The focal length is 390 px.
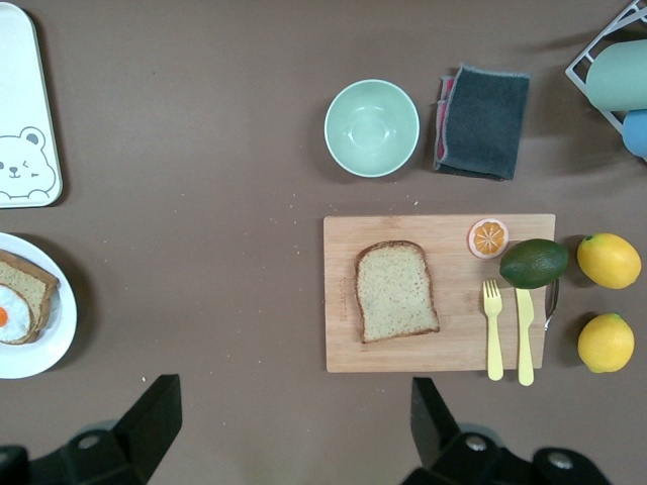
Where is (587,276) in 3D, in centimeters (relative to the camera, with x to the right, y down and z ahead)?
(37.4, 4.6, 55.5)

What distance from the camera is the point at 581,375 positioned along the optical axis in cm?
60.6

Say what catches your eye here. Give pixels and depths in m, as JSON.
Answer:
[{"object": "cutting board", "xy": [344, 354], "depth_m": 0.591}]

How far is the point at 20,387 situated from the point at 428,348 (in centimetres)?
65.0

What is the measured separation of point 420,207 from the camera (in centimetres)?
56.4

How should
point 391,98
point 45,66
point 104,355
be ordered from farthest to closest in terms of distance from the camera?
1. point 104,355
2. point 45,66
3. point 391,98

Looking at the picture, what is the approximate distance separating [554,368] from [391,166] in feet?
1.354

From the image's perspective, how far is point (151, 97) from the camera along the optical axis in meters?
0.539

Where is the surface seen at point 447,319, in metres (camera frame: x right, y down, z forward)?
(0.180, 0.112, 0.580)

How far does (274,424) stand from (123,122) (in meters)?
0.512

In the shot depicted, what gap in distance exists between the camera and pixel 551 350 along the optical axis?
0.600 m

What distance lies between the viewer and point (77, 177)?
560 mm

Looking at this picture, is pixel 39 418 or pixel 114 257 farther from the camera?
pixel 39 418

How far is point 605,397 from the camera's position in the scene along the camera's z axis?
613 mm

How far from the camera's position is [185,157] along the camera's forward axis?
0.553 m

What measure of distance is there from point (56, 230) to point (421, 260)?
1.758 feet

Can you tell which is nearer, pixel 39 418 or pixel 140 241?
pixel 140 241

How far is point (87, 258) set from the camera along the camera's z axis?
22.94 inches
